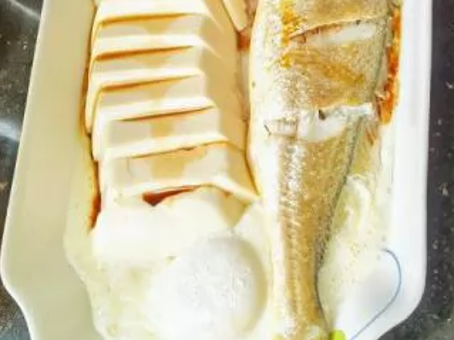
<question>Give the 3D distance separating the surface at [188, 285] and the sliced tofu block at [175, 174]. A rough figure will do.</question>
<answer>Roughly 5 centimeters.</answer>
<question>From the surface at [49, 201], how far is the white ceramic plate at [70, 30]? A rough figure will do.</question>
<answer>They're about 8 centimeters apart.</answer>
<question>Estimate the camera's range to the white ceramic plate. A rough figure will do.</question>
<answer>The depth is 63 centimeters.</answer>
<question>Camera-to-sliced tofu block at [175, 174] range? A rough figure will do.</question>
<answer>It's about 59 centimeters away.</answer>
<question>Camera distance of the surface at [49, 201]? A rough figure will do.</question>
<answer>61 centimeters, roughly.</answer>
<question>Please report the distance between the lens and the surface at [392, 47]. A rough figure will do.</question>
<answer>The camera is 60 centimeters from the surface at [392, 47].</answer>
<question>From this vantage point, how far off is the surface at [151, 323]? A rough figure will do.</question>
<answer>The surface at [151, 323] sits about 60 centimeters away.</answer>
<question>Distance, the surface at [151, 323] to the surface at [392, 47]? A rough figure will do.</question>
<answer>That's roughly 15 centimeters.</answer>
